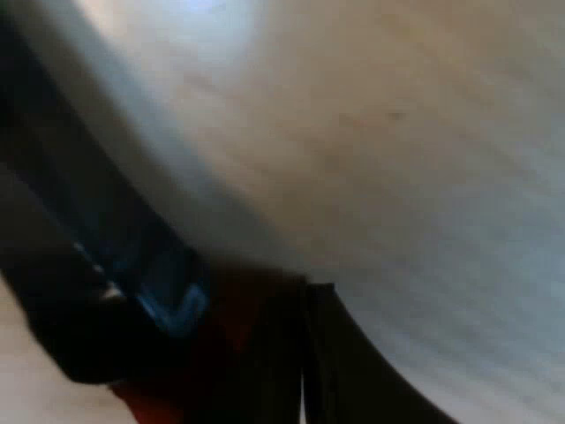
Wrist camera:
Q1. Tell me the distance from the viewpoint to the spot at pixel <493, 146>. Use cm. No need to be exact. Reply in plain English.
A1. The range from the camera to the spot at pixel <493, 146> is 10 centimetres.

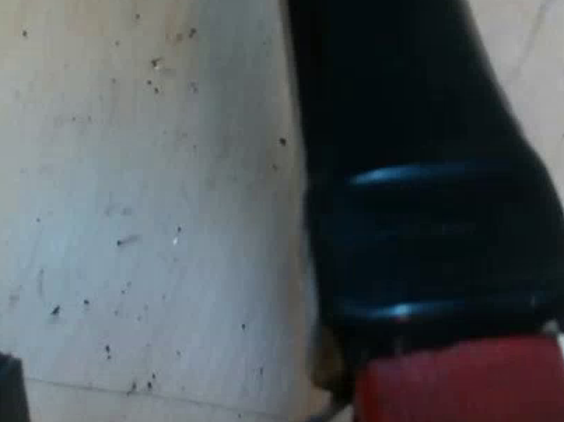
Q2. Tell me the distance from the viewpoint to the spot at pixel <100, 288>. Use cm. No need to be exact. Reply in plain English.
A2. The range from the camera to the spot at pixel <100, 288> is 23 centimetres.

